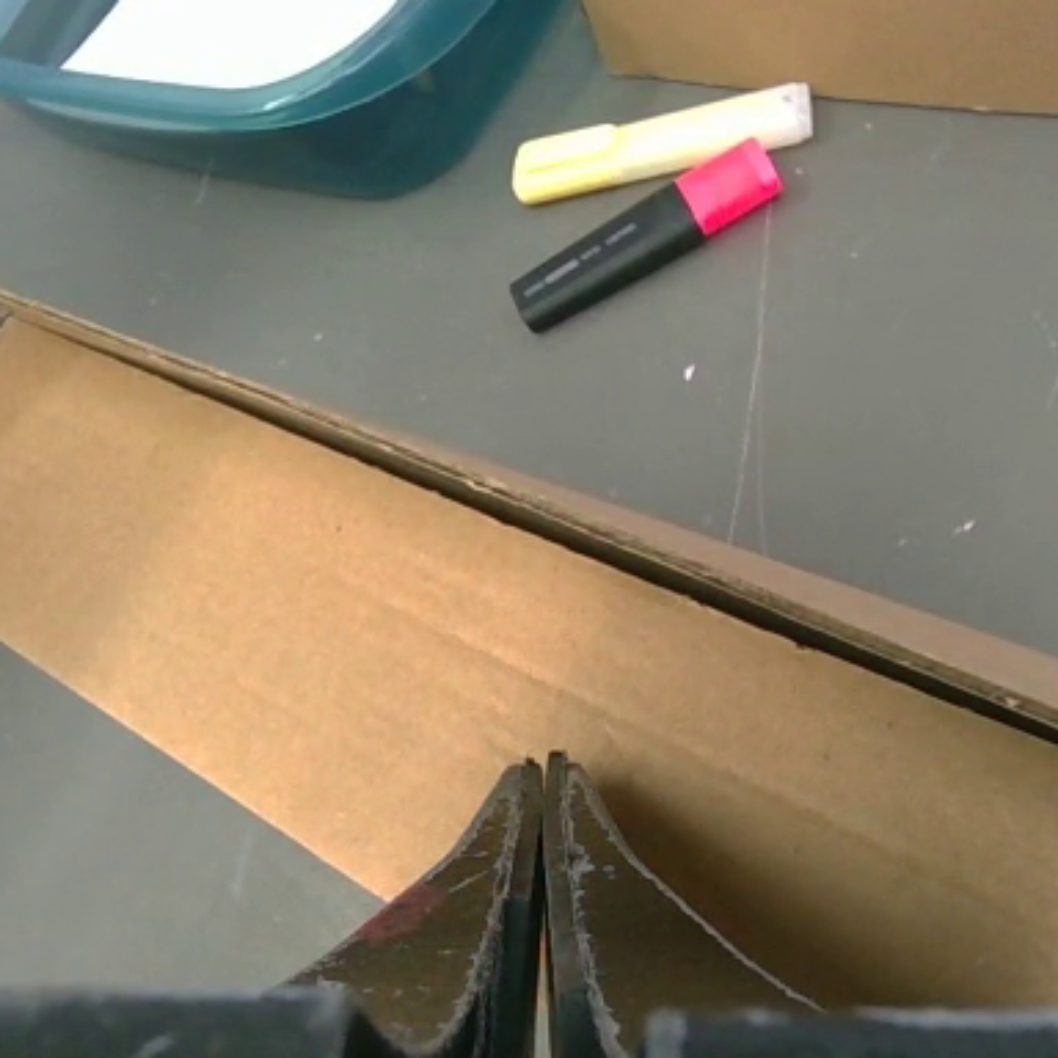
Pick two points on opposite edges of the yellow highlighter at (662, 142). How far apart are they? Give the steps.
Actual size ~ 11.7 cm
Edge pixels: (514, 177), (812, 108)
Size in pixels = sqrt((812 - 514)**2 + (177 - 108)**2) = 306 px
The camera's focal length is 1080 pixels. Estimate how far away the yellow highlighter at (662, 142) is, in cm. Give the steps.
Depth = focal length * actual size / size in pixels = 1080 * 11.7 / 306 = 41.3 cm
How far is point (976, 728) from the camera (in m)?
0.13
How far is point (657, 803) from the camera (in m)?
0.15
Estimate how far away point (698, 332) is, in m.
0.39
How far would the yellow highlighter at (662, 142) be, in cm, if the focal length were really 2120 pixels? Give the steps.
Depth = focal length * actual size / size in pixels = 2120 * 11.7 / 306 = 81.1 cm
